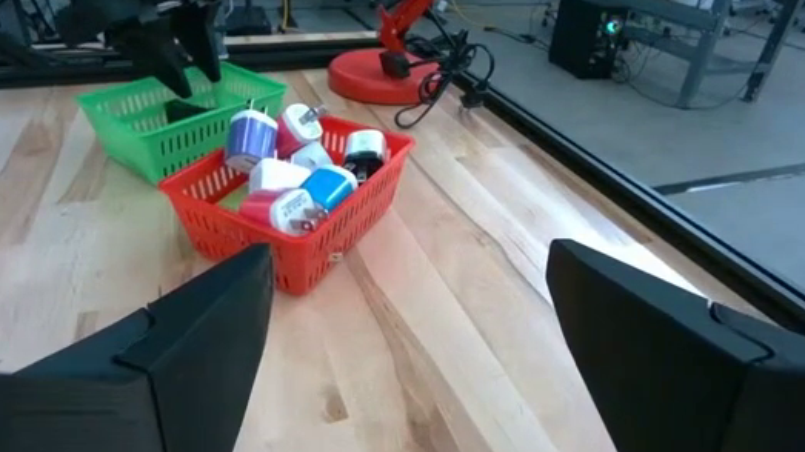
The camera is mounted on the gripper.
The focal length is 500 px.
How far away does the green bin at (154, 146) sit from the point where this was shot? (in mm) That's 382 millimetres.
How far do I need to slide sideways to line up with the green bin at (154, 146)? (in mm) Should be 182 millimetres left.
